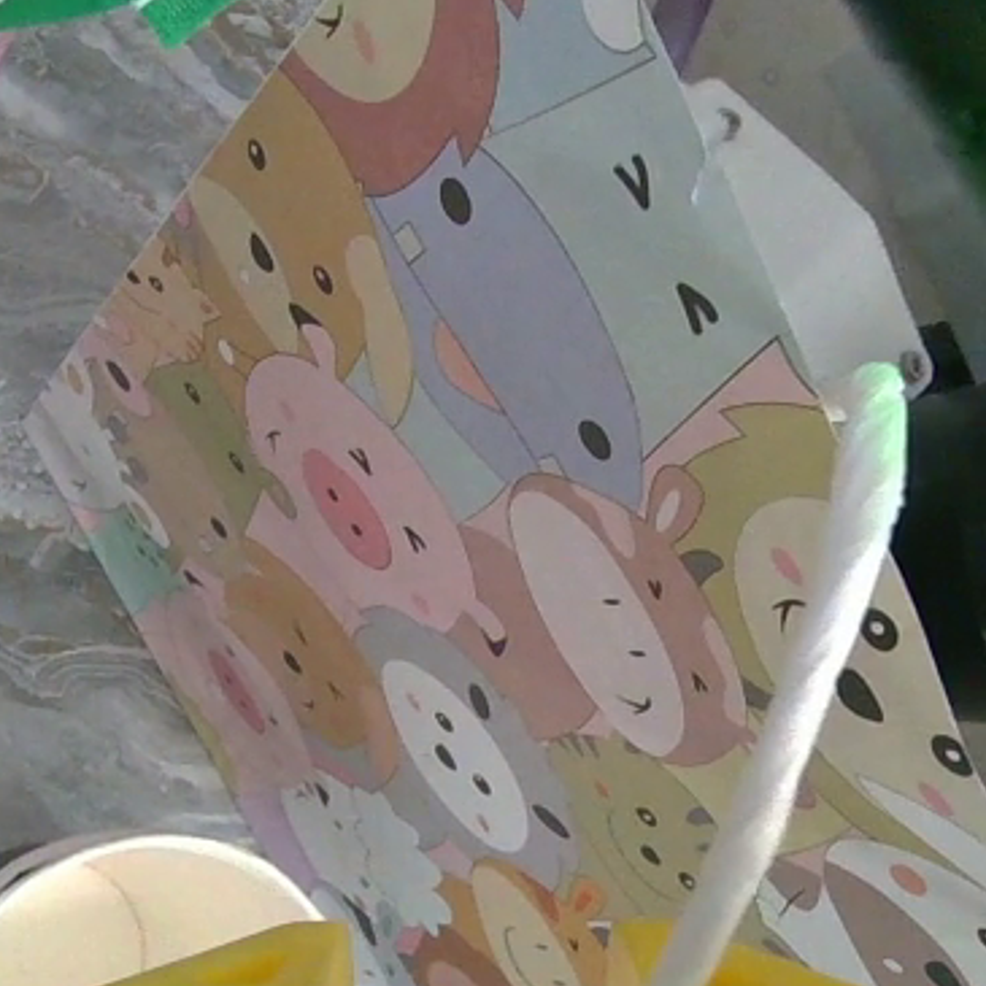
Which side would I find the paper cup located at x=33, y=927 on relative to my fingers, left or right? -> left
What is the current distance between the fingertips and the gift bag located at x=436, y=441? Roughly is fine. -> The gift bag is 11 centimeters away.
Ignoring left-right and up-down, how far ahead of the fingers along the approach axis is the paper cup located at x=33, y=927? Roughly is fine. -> Around 15 centimeters forward.
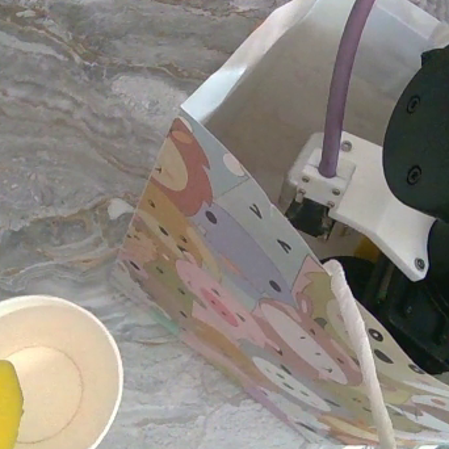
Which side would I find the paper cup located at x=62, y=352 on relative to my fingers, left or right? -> left
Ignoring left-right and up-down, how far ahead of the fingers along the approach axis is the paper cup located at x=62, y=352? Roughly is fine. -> Around 20 centimeters forward.
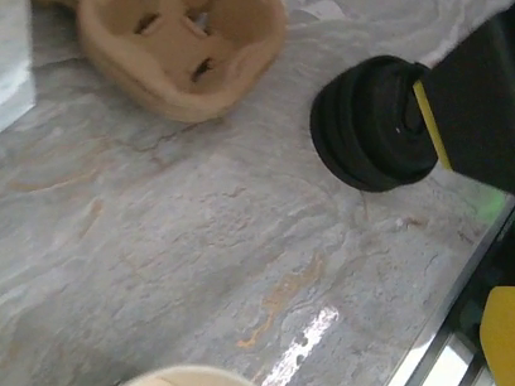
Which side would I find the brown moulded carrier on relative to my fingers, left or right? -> left
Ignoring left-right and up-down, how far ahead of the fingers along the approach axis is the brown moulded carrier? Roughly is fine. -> Around 25 centimeters forward.
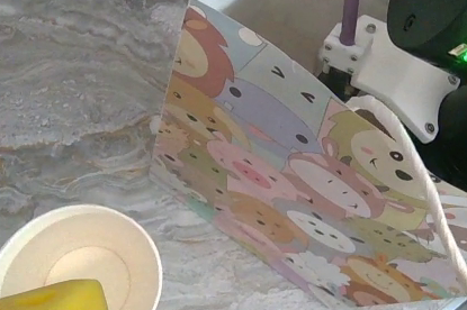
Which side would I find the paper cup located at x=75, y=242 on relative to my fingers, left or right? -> left
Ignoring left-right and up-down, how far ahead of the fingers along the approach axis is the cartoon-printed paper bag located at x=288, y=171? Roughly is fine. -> Around 14 centimeters forward.
